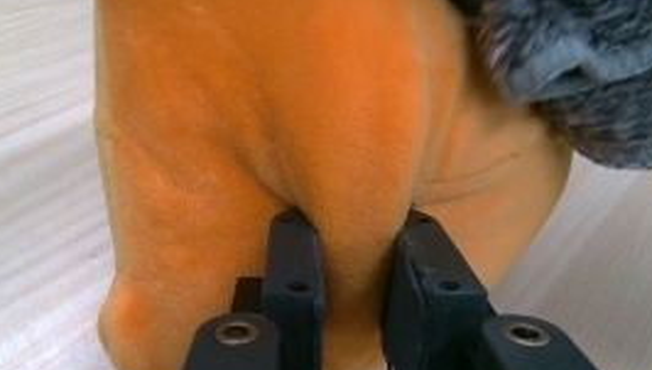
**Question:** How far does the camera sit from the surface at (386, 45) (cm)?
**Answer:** 9.8 cm

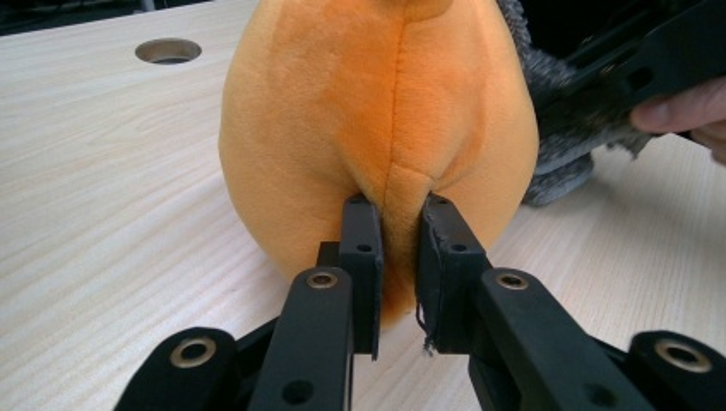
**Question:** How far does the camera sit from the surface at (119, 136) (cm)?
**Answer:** 21.9 cm

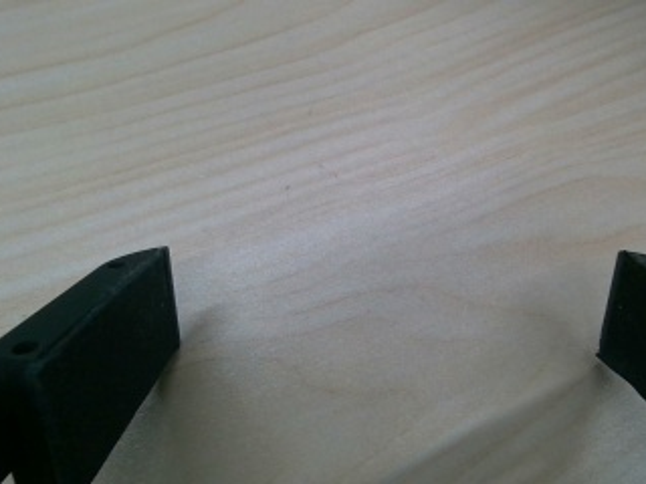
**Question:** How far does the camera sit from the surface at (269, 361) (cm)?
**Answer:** 9.7 cm

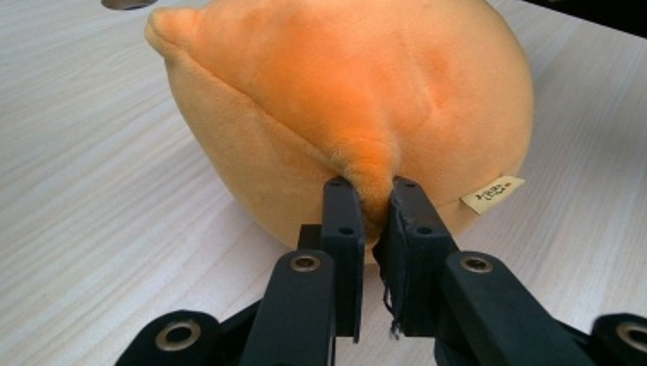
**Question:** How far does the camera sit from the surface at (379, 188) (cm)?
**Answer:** 8.9 cm

